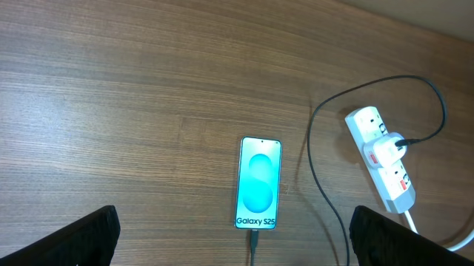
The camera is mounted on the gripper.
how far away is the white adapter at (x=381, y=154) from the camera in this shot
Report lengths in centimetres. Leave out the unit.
40.6
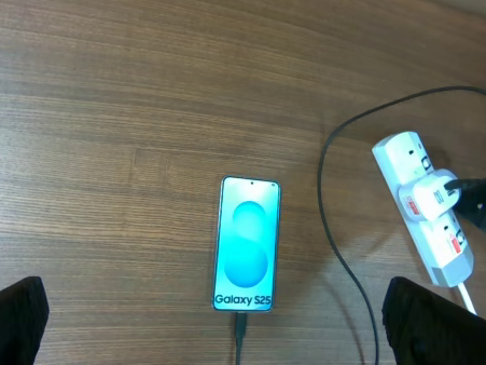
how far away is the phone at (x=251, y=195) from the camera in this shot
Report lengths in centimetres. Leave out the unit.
39.9
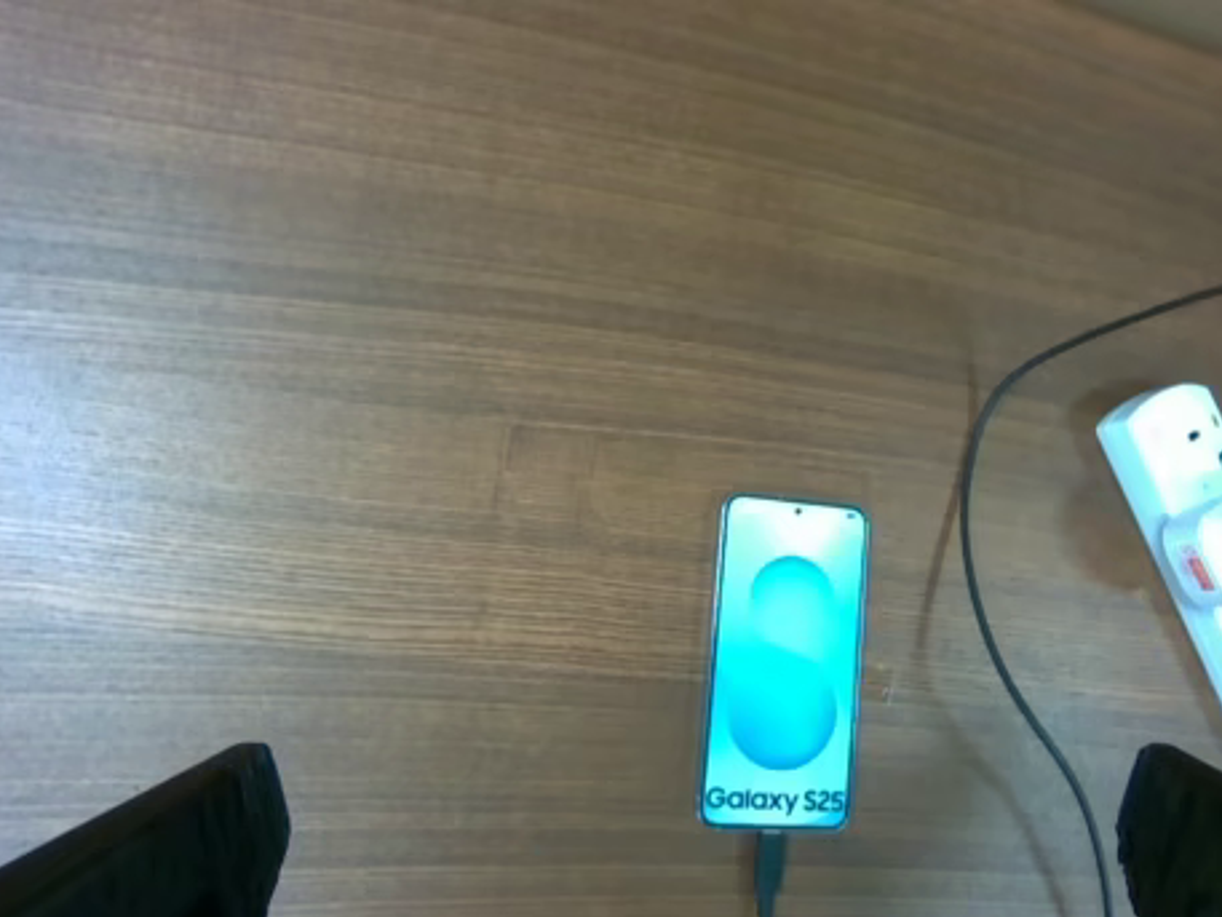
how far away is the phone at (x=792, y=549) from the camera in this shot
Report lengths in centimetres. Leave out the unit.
39.8
